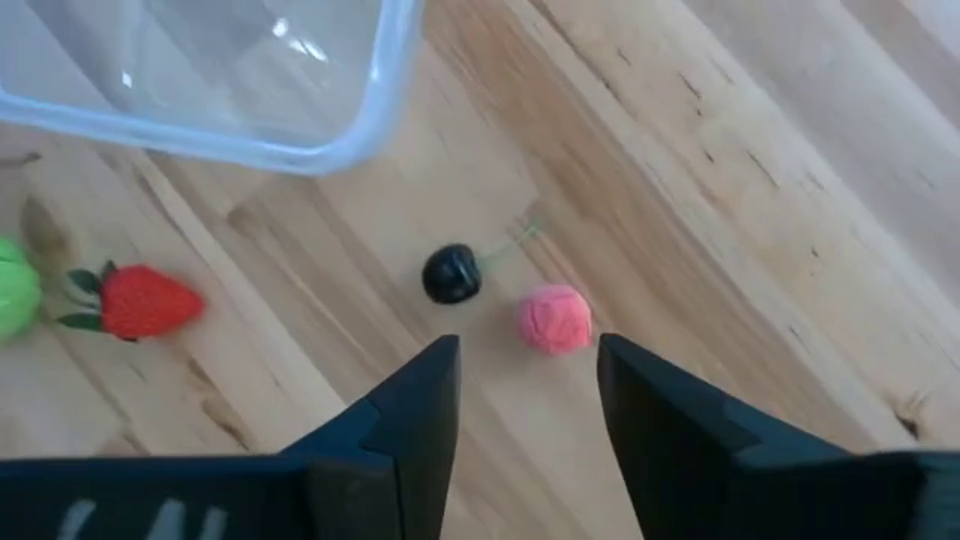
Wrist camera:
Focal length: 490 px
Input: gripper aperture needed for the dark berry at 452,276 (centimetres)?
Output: About 2.5 centimetres
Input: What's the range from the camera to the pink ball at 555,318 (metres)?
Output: About 0.195 metres
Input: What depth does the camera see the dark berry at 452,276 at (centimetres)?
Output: About 19.9 centimetres
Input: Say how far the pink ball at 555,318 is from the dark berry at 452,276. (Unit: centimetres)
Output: About 4.5 centimetres
